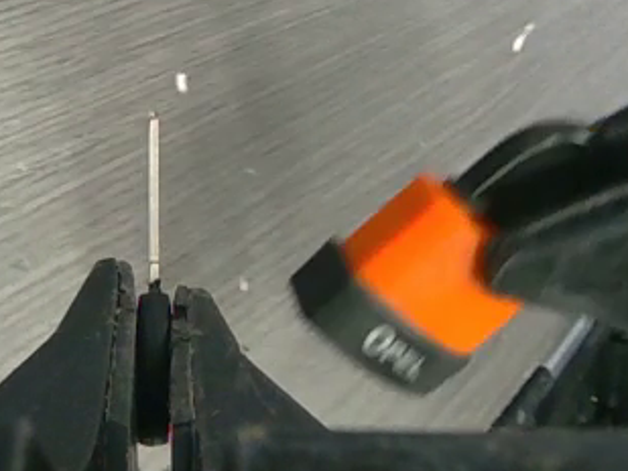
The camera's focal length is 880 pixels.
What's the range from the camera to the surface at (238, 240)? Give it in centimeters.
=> The camera is 25.5cm from the surface at (238, 240).
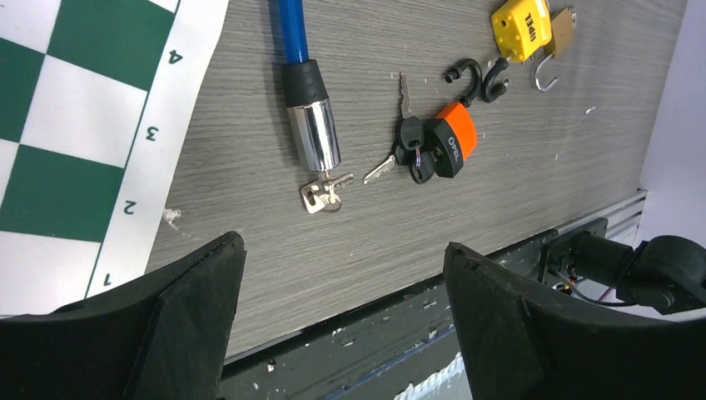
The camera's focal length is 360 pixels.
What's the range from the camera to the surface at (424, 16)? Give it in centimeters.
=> The camera is 25.3cm from the surface at (424, 16).
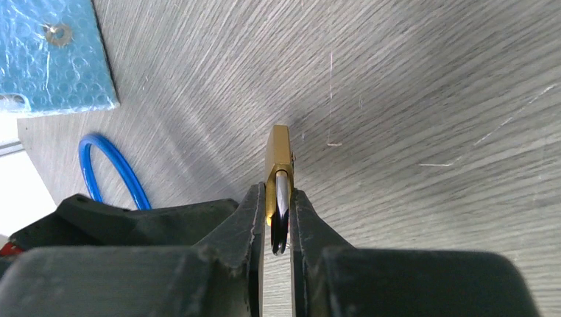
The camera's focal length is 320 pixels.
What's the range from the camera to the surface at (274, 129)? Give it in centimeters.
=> The camera is 15.7cm from the surface at (274, 129).
